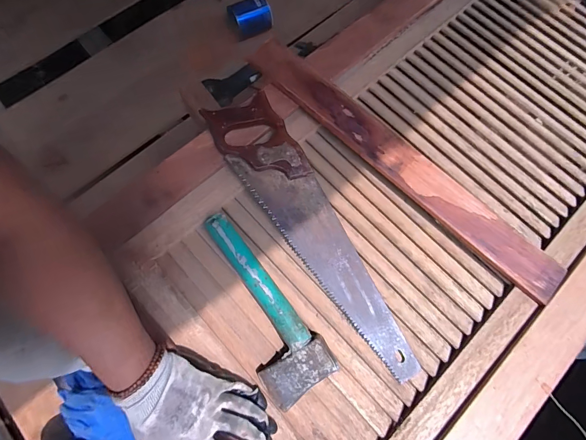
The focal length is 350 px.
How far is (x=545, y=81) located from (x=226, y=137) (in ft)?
1.959

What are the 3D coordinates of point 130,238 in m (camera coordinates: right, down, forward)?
(-0.229, 0.026, 0.486)

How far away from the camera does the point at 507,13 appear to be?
26.89 inches

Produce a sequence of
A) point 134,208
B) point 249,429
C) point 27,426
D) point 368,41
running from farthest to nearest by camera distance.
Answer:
point 27,426 → point 368,41 → point 134,208 → point 249,429

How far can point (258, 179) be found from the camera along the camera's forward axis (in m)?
0.513

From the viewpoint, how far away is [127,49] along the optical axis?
1.227m

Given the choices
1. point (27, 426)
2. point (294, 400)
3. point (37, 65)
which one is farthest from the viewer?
point (37, 65)

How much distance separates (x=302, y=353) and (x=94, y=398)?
651 millimetres

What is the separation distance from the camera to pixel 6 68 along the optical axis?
1173mm

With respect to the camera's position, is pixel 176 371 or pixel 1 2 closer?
pixel 176 371

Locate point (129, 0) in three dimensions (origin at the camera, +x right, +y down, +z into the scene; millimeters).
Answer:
(-603, -808, 1274)

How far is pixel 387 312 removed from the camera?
1.580ft

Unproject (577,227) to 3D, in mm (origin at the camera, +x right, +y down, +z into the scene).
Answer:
(431, 11, 523)

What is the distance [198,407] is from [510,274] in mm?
439

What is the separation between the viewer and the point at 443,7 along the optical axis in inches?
25.90

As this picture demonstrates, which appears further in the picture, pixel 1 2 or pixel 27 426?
pixel 1 2

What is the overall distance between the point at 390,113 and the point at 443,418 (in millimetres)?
464

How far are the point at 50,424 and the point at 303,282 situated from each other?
3.707 ft

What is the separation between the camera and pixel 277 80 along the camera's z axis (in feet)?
1.818

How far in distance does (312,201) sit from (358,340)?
0.205 metres

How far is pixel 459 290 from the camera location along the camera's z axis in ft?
1.637

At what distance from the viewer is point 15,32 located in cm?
121.1

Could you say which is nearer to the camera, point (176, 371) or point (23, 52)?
point (176, 371)
